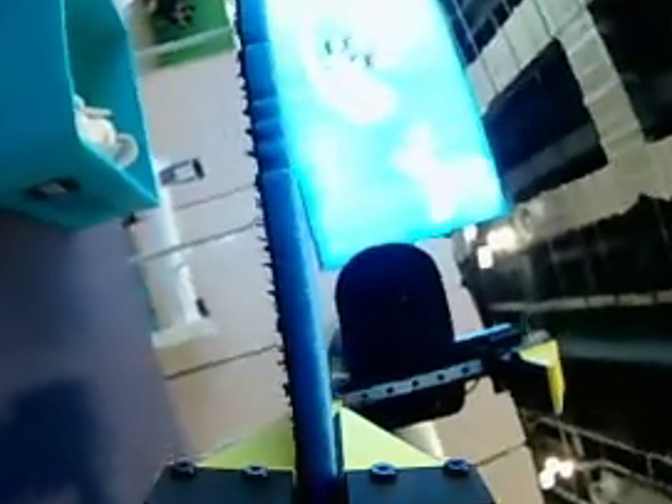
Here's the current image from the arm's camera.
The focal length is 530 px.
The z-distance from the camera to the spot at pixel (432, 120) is 162.1 centimeters.
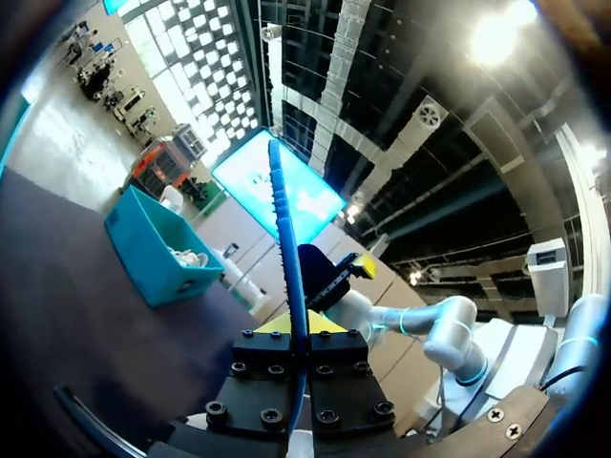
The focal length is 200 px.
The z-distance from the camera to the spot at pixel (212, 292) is 78.5 centimeters.
